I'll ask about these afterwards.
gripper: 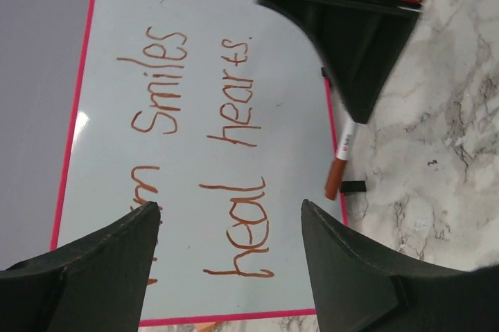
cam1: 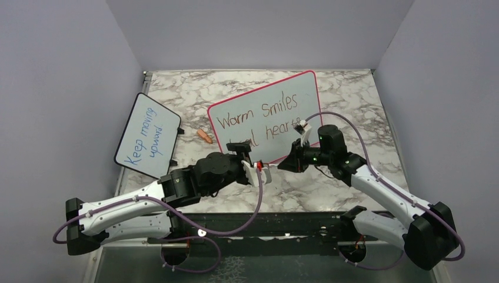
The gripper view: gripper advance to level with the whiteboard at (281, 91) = 23.3 centimetres
